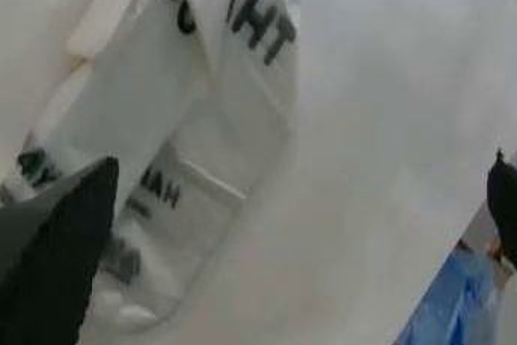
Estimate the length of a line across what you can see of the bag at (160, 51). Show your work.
Actual span ≈ 18.6 cm
Edge pixels: (81, 20), (295, 104)
Apparent span = √((295 - 81)² + (104 - 20)²) = 230 px
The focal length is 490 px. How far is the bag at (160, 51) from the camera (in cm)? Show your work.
Distance from the camera = focal length · actual span / apparent span = 490 · 18.6 / 230 = 39.6 cm
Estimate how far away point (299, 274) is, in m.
0.57
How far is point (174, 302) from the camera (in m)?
0.47
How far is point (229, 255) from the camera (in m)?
0.51
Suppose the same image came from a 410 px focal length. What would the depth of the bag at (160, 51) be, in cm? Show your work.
Distance from the camera = focal length · actual span / apparent span = 410 · 18.6 / 230 = 33.2 cm
